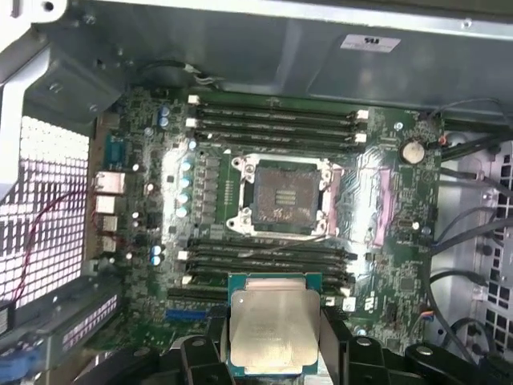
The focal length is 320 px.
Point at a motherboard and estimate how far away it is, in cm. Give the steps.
Position in the image: (220, 184)
Edges: (93, 218), (433, 224)
Span in the image = sqrt((433 - 93)^2 + (224 - 218)^2) = 340 px
Real span ≈ 30.8 cm
Distance = focal length * real span / span in the image = 320 * 30.8 / 340 = 29.0 cm
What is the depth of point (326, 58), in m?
0.20
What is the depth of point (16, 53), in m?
0.14
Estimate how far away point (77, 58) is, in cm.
17.7
